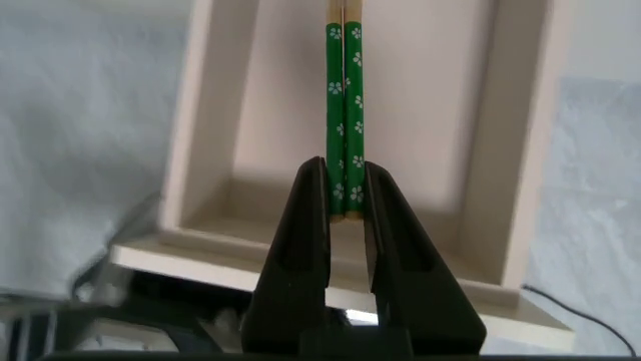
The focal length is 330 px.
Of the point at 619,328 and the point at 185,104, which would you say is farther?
the point at 619,328

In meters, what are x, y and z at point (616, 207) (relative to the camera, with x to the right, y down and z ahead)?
(0.713, 0.064, 0.780)

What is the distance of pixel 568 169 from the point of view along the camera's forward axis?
0.778 meters

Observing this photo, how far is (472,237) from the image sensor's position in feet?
1.286

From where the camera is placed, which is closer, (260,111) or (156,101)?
(260,111)

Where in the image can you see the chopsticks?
[343,100]

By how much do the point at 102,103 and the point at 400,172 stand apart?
33.38 inches

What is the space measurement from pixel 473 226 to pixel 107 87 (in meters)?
0.955

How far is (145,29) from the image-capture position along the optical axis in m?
0.872

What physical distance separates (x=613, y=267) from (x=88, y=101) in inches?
55.75

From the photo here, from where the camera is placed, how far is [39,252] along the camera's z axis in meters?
0.916

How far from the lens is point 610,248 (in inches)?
31.10

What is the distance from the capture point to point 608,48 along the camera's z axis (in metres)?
0.574

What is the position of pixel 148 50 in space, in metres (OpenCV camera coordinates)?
(-0.453, -0.346, 0.870)

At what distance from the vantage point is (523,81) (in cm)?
33.4

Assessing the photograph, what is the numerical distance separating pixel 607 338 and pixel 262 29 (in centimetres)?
104.5

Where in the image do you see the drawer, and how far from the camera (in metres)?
[215, 119], 0.406 metres

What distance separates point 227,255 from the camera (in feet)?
1.062
